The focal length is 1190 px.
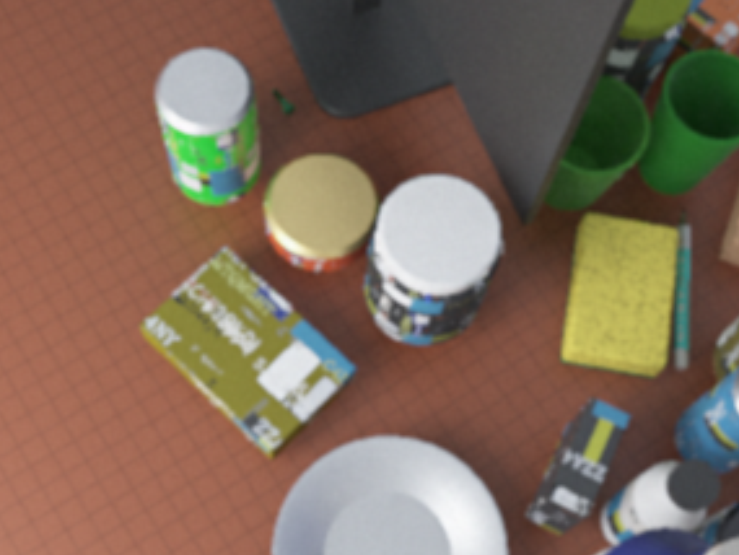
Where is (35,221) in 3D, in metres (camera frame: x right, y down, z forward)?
(-0.249, -0.041, 0.894)

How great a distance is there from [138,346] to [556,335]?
12.11 inches

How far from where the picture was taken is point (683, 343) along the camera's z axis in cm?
87.7

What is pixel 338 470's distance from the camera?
823 millimetres

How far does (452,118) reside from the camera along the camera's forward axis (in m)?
0.944

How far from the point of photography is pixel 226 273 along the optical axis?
2.815 ft

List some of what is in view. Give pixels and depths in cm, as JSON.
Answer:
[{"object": "sponge", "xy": [621, 296], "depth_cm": 86.4}, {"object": "bottle", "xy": [662, 499], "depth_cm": 72.2}, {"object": "can", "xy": [322, 211], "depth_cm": 87.2}, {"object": "jar", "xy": [431, 260], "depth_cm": 77.1}]

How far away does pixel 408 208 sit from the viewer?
78.3cm

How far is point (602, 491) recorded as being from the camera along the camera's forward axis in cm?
84.4

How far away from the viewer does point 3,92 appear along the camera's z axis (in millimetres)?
931

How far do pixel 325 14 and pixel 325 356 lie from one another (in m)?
0.292

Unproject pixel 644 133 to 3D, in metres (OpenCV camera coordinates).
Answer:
(0.197, -0.103, 0.849)

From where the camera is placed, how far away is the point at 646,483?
0.740 m
